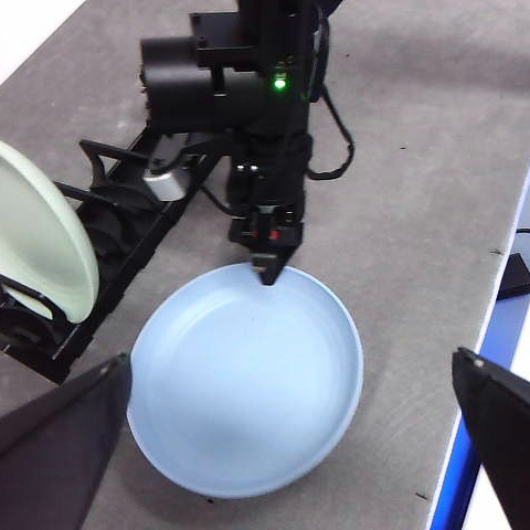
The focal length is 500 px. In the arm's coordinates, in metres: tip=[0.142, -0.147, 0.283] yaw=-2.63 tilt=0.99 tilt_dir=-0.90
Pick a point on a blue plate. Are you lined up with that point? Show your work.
Blue plate: at (246, 381)
Where the gripper would land, going straight down: (387, 524)
Offset right in the picture: about -0.107 m
Offset up in the picture: about 0.113 m
Picture right, in the arm's axes = (cos(yaw), sin(yaw)) = (cos(-2.63), sin(-2.63)) = (-0.872, -0.490)
Picture up, in the arm's axes = (-sin(yaw), cos(yaw)) = (0.490, -0.872)
Move = offset right * picture right + offset up * picture up = -0.107 * (-0.872, -0.490) + 0.113 * (0.490, -0.872) = (0.149, -0.046) m
New position = tip + move = (0.142, -0.147) + (0.149, -0.046) = (0.291, -0.193) m
Distance to move = sqrt(0.149^2 + (-0.046)^2) = 0.156 m
Lined up (within 0.02 m)? 0.156 >= 0.02, so no
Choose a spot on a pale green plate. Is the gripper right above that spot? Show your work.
Pale green plate: at (9, 221)
Where the gripper would land, going straight down: (387, 524)
Offset right in the picture: about -0.315 m
Offset up in the picture: about 0.252 m
Picture right, in the arm's axes = (cos(yaw), sin(yaw)) = (cos(-2.63), sin(-2.63)) = (-0.872, -0.490)
Picture up, in the arm's axes = (-sin(yaw), cos(yaw)) = (0.490, -0.872)
Move = offset right * picture right + offset up * picture up = -0.315 * (-0.872, -0.490) + 0.252 * (0.490, -0.872) = (0.398, -0.065) m
New position = tip + move = (0.142, -0.147) + (0.398, -0.065) = (0.540, -0.212) m
Distance to move = sqrt(0.398^2 + (-0.065)^2) = 0.403 m
Lined up (within 0.02 m)? 0.403 >= 0.02, so no
